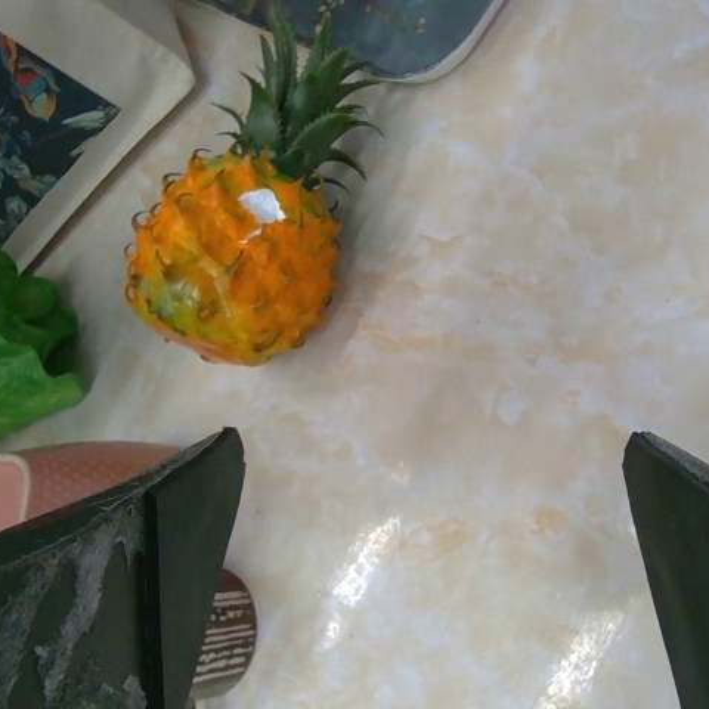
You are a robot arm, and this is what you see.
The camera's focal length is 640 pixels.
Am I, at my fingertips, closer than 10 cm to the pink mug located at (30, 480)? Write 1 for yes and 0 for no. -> 0
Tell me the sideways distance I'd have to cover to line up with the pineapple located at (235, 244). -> Left 9.6 cm
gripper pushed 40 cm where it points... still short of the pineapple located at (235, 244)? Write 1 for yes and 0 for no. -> 0
